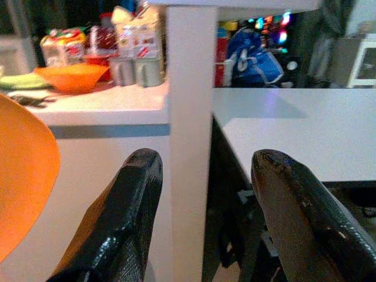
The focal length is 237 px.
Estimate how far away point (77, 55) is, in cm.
86.9
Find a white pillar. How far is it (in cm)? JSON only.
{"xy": [189, 118], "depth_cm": 53.1}
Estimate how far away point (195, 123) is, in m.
0.537
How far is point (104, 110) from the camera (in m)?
0.518
